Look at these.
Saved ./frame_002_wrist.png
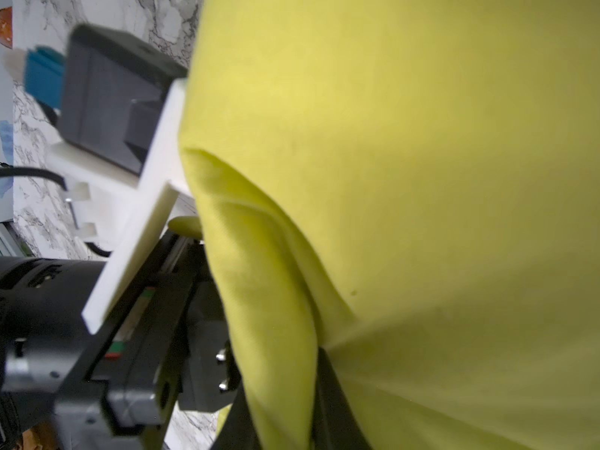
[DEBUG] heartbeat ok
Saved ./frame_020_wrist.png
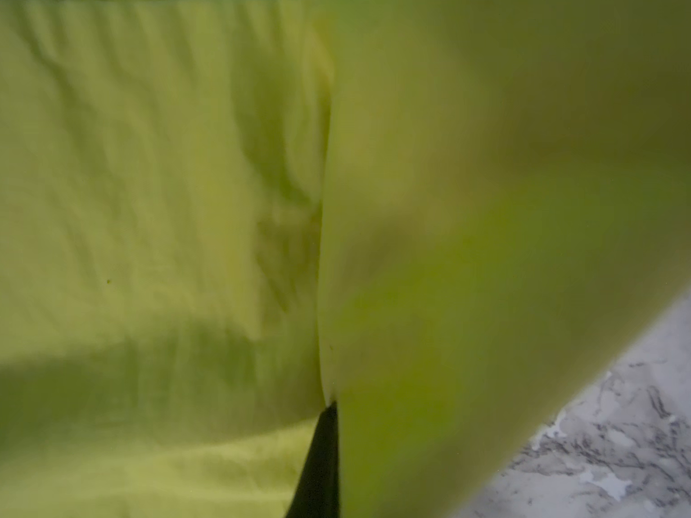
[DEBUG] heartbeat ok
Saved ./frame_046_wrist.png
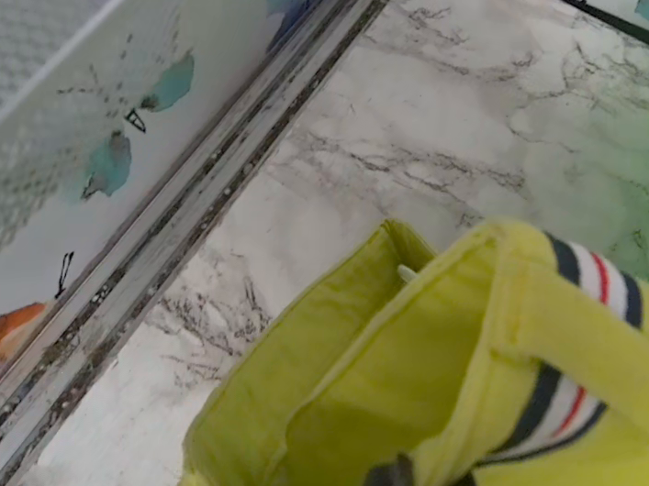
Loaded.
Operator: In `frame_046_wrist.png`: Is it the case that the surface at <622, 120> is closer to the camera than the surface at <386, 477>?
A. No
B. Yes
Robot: A. No
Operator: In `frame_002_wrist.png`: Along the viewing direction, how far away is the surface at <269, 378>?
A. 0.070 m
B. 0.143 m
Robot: A. 0.070 m
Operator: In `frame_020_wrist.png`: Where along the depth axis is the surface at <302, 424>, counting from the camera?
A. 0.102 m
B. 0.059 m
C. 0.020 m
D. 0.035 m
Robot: A. 0.102 m
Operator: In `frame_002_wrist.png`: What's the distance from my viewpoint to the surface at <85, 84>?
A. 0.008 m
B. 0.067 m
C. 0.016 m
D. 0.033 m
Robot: B. 0.067 m
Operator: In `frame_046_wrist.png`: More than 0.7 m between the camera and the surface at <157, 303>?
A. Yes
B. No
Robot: B. No
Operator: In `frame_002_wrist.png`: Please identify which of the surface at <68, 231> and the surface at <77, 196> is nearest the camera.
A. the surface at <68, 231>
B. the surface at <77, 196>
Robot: B. the surface at <77, 196>
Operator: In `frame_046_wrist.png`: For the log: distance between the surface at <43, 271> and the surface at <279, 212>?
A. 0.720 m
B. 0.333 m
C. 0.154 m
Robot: C. 0.154 m
